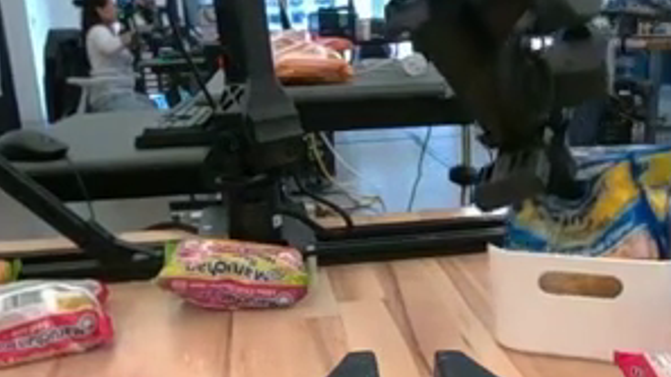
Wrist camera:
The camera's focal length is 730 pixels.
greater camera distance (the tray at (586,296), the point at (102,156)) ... The point at (102,156)
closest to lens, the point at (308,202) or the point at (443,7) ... The point at (443,7)
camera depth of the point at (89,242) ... 73.4 cm
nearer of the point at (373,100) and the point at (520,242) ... The point at (520,242)
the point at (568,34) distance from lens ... 51.6 cm
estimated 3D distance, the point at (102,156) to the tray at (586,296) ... 71.6 cm
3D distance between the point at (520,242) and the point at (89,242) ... 42.3 cm
